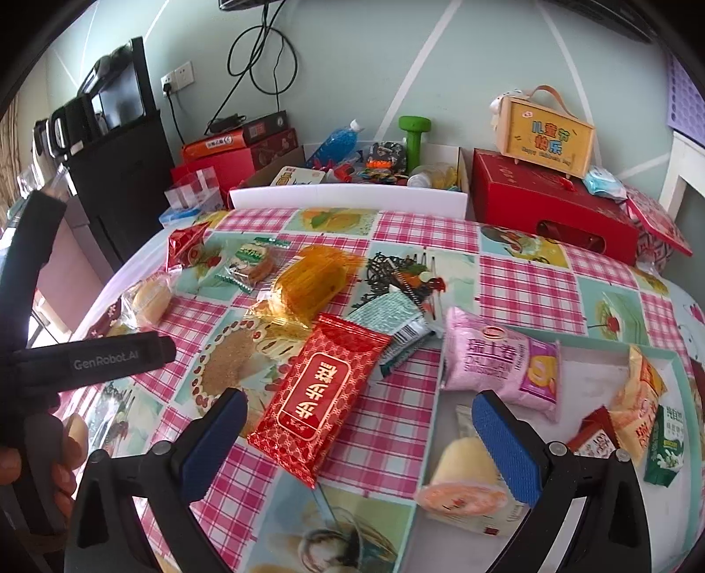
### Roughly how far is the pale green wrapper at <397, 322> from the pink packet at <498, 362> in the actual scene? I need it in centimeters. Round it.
8

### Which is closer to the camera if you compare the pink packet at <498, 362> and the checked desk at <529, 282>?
pink packet

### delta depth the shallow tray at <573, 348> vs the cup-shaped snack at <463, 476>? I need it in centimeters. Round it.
7

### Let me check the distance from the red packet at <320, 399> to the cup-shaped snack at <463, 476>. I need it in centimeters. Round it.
10

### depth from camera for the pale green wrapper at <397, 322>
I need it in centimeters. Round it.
21

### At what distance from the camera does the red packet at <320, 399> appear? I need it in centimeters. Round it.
17

